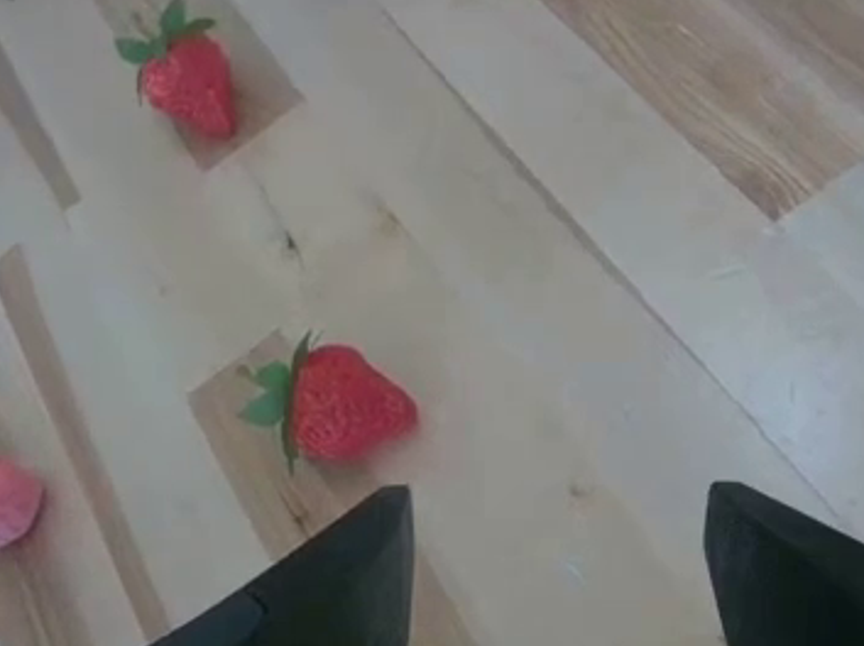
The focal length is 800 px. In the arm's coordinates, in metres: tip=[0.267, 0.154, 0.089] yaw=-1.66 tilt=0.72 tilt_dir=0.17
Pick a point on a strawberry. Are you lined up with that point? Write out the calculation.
Strawberry: pixel (341, 402)
Spot straight below the gripper: (621, 579)
Error right in the image ~ -0.072 m
Error up in the image ~ 0.046 m
Image right, in the arm's axes = (cos(yaw), sin(yaw)) = (cos(-1.66), sin(-1.66)) = (-0.089, -0.996)
Image up, in the arm's axes = (-sin(yaw), cos(yaw)) = (0.996, -0.089)
Move = error right * image right + error up * image up = -0.072 * (-0.089, -0.996) + 0.046 * (0.996, -0.089) = (0.052, 0.068) m
Target = tip + move = (0.267, 0.154) + (0.052, 0.068) = (0.319, 0.222) m
Distance to move = sqrt(0.052**2 + 0.068**2) = 0.086 m
Lined up (within 0.02 m)? 0.086 >= 0.02, so no
